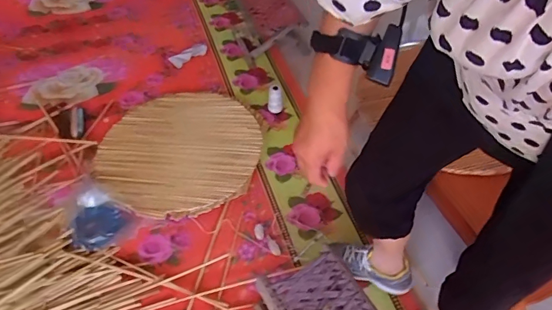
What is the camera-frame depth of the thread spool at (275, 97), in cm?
154.6
